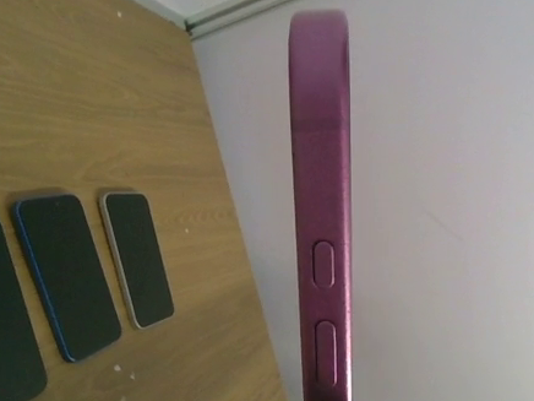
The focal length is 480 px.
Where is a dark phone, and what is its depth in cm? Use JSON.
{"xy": [53, 229], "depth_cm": 41.8}
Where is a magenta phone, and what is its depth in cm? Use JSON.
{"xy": [320, 33], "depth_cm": 6.9}
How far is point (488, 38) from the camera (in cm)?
70.3
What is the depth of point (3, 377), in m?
0.349
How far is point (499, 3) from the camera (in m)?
0.691
